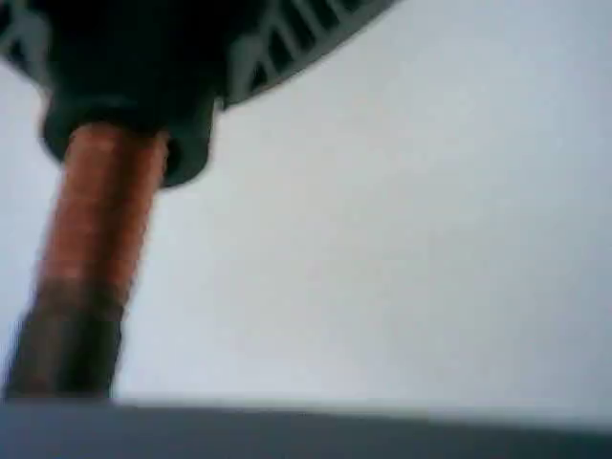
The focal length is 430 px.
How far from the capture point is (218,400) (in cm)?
19.0

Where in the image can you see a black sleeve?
(125, 86)

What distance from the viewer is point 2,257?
0.644 feet

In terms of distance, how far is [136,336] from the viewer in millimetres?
197

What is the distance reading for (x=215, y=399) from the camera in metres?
0.190
